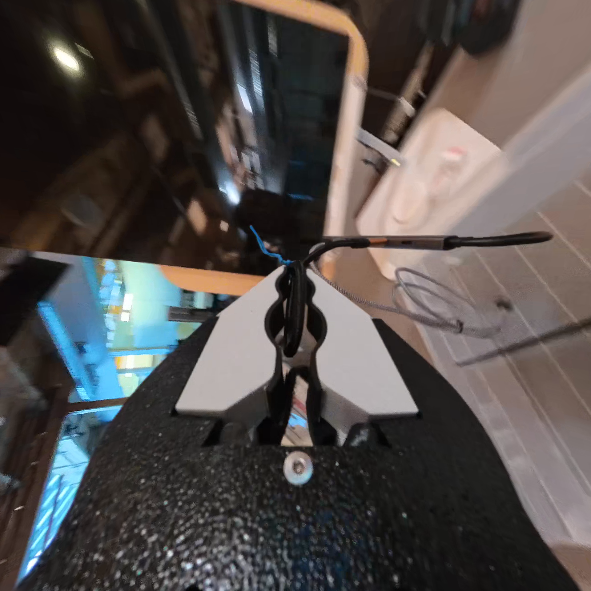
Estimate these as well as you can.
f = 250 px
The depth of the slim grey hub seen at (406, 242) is 15.6 centimeters.
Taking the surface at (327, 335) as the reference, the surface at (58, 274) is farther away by 41.0 centimeters.
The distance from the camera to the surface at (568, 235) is 24.7 centimeters.
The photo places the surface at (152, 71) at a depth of 26.7 centimeters.
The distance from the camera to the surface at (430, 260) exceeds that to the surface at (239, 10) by 10.9 centimeters.
